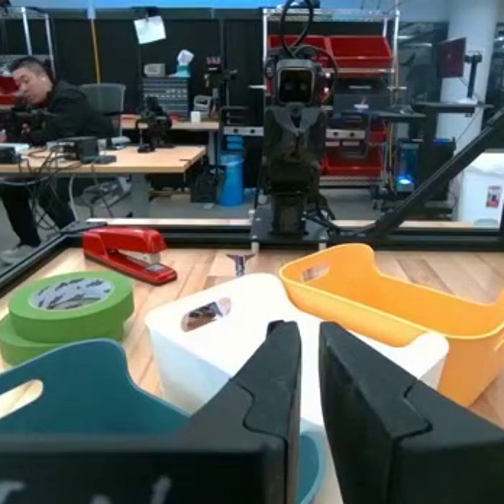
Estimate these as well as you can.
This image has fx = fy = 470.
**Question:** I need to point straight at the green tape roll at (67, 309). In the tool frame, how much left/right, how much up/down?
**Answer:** Go 20.5 cm left and 13.8 cm down.

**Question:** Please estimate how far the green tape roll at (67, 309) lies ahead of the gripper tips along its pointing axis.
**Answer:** Roughly 31.0 cm.

